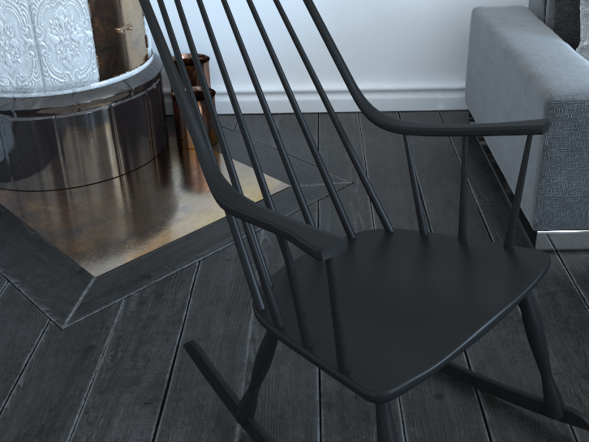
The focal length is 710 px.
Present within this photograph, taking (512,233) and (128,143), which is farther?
(128,143)

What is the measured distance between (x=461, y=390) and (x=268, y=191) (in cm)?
63

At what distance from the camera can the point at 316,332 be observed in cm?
124

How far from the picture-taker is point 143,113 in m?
2.58

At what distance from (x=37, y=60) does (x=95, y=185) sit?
1.55 feet

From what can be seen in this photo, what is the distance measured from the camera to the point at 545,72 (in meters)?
1.98

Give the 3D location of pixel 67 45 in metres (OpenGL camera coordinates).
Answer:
(-0.73, 0.57, -2.31)

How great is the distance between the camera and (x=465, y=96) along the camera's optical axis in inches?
113

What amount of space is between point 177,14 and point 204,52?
19 cm

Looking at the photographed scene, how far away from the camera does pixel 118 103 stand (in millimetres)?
2472

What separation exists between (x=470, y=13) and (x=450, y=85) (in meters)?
0.31

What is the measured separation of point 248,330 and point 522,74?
3.52 ft

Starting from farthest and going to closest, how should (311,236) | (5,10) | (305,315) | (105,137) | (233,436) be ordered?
(105,137), (5,10), (233,436), (305,315), (311,236)

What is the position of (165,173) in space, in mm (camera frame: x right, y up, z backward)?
(-462, 174, -2594)

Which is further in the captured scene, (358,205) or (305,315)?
(358,205)

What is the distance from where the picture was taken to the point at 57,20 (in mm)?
2259

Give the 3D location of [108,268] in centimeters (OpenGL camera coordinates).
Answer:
(-53, -13, -208)

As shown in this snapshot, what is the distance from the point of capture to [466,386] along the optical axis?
1.62 meters

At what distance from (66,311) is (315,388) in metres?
0.71

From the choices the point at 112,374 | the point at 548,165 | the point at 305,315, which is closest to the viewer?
the point at 305,315

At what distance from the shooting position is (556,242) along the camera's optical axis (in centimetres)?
205

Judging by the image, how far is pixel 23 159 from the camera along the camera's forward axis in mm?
2446

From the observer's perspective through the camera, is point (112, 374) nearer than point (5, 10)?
Yes
